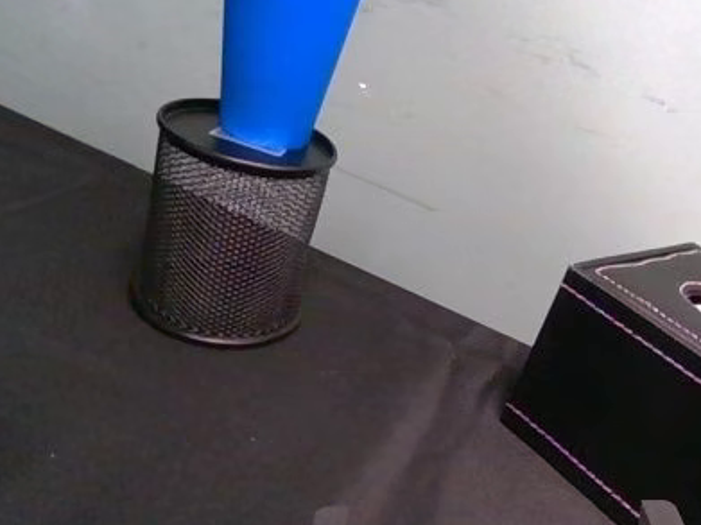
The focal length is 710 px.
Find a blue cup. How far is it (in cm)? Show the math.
Position in the image: (291, 4)
Edge pixels: (222, 33), (333, 70)
Span in the image = √((333 - 222)² + (70 - 33)²) = 117 px
True span ≈ 5.1 cm
Depth = focal length × true span / span in the image = 710 × 5.1 / 117 = 30.9 cm
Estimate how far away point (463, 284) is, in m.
0.739
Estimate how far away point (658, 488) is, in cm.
31.1
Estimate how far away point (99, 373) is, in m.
0.307
